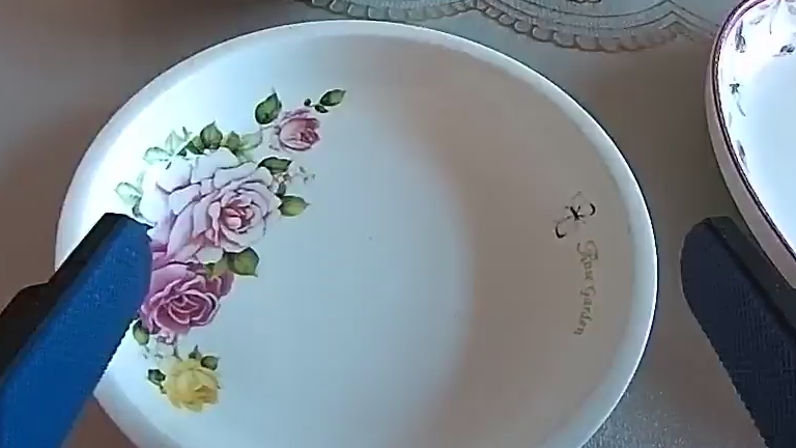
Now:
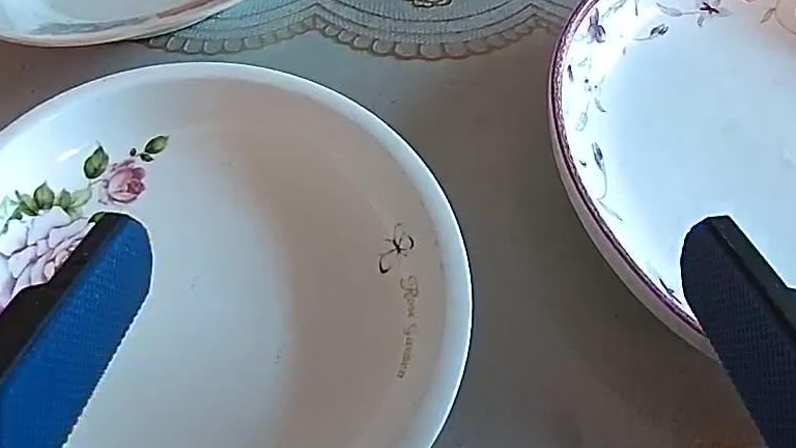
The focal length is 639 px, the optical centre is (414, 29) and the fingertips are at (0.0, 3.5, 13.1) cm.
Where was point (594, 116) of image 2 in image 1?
[737, 118]
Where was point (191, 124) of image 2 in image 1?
[373, 81]
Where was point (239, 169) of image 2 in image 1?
[419, 129]
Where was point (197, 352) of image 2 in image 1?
[374, 301]
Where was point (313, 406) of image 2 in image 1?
[491, 360]
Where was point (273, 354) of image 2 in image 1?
[448, 308]
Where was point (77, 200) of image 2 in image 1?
[246, 143]
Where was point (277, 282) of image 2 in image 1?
[456, 240]
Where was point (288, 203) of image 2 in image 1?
[467, 166]
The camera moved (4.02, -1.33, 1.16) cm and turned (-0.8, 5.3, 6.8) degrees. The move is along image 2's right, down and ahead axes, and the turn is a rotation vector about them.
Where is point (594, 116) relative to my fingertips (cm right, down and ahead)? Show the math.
Match in image 1: (737, 118)
Lens distortion: too large to triangulate
Depth: about 21.3 cm
Right of the camera: about 6.2 cm
Down from the camera: about 3.0 cm
Offset = (right, down, depth) - fingertips = (6.2, 3.0, 21.3) - (0.0, 3.5, 13.1) = (6.2, -0.5, 8.2) cm
Between the fingers? no
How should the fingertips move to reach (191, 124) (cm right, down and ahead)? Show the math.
Match in image 1: (373, 81)
Lens distortion: too large to triangulate
Depth: about 19.5 cm
Right of the camera: about -7.2 cm
Down from the camera: about 3.1 cm
Offset = (right, down, depth) - fingertips = (-7.2, 3.1, 19.5) - (0.0, 3.5, 13.1) = (-7.2, -0.4, 6.4) cm
Between the fingers? no
